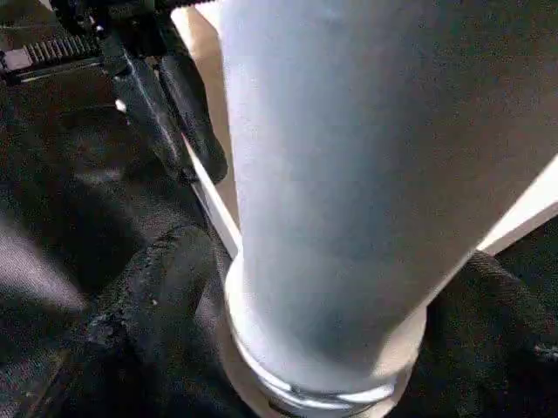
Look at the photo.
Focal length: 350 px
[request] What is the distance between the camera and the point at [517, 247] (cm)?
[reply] around 18.8 cm
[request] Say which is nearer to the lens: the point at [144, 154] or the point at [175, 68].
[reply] the point at [175, 68]
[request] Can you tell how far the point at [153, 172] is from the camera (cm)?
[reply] around 22.1 cm
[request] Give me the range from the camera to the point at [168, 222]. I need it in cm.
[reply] around 19.8 cm
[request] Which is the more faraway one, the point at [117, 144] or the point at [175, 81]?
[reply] the point at [117, 144]
